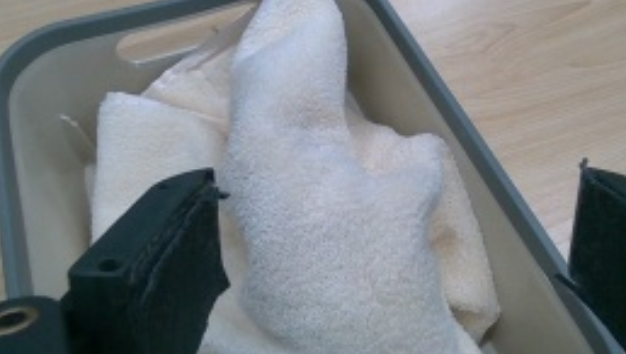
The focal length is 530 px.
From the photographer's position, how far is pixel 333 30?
25.4cm

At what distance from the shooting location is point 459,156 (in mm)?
241

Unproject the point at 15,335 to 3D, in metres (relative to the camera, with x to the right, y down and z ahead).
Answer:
(-0.034, 0.018, 0.063)

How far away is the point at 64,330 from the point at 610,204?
0.082 meters

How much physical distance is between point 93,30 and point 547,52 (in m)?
0.300

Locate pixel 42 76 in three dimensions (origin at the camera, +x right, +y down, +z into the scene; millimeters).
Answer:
(-135, -50, 270)

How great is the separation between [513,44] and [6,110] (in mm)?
322

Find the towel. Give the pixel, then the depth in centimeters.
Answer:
[338, 246], 17.1 centimeters

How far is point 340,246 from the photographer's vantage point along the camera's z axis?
0.172 metres

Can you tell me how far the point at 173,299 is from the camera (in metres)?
0.078

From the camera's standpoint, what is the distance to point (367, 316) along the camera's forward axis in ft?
0.540

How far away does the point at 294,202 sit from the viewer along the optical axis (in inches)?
6.93

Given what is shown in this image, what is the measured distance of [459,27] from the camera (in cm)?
38.6

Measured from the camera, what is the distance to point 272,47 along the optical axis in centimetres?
24.1

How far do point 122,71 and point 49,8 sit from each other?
6.12 inches

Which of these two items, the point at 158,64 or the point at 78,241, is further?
the point at 158,64

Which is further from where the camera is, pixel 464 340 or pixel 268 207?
pixel 464 340
